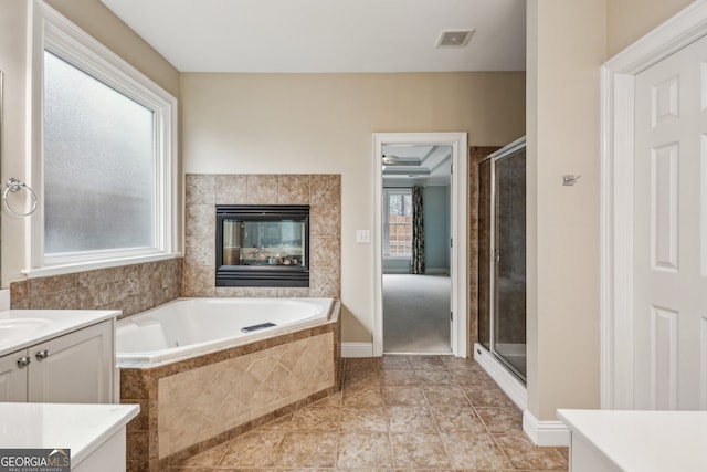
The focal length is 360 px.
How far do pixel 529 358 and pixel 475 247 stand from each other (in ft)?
4.44

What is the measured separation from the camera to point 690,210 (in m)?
1.53

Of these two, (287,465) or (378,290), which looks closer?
(287,465)

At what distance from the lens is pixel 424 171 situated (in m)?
8.04

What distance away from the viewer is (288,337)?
7.47ft

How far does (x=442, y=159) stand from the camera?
22.0 ft

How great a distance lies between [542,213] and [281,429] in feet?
6.28

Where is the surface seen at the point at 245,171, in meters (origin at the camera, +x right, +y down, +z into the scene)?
(-0.98, -0.58, 3.28)

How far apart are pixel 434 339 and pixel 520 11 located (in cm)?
298

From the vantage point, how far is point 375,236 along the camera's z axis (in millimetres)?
3303

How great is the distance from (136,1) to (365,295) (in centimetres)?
271

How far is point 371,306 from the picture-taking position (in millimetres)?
3283

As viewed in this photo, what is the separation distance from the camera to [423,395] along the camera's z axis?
8.30 ft

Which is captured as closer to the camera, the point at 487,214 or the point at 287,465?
the point at 287,465

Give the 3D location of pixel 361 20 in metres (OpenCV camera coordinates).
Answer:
(0.06, -1.47, 2.45)

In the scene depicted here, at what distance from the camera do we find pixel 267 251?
3385 millimetres

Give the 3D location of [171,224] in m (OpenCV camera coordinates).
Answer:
(-1.58, -0.10, 3.12)

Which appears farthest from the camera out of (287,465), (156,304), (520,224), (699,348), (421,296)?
(421,296)

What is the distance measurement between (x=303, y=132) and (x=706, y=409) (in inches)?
122

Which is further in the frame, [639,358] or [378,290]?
[378,290]

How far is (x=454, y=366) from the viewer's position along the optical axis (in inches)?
121

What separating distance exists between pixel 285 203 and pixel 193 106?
3.99 feet

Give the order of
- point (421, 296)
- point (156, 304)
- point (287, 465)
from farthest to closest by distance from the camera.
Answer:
point (421, 296) > point (156, 304) > point (287, 465)
